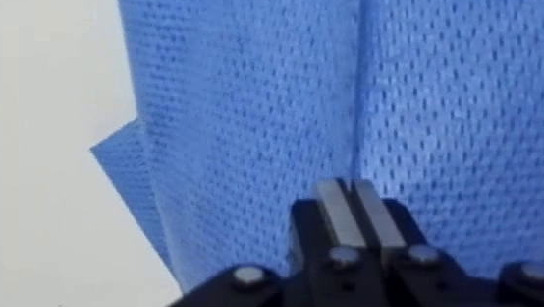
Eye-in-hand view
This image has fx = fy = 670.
**Question:** Camera-to-spot at column 413, row 164 range? (in millimetres)
**Answer:** around 172 millimetres

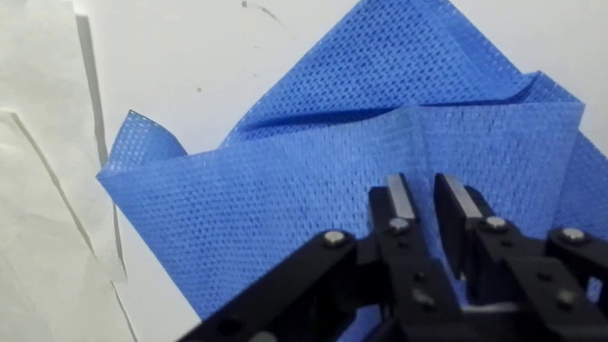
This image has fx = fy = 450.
**Question:** Camera-to-spot at column 180, row 264 range? (in millimetres)
**Answer:** around 241 millimetres

